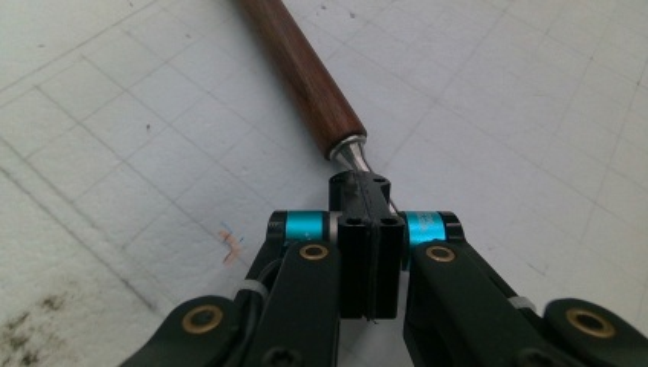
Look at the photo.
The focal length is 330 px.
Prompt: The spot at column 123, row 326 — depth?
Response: 3.6 in

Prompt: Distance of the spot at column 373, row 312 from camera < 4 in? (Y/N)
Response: Y

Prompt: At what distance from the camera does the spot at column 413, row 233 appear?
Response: 3.0 in

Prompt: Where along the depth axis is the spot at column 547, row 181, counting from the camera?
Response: 5.0 in

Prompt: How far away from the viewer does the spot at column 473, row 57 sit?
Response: 6.0 in

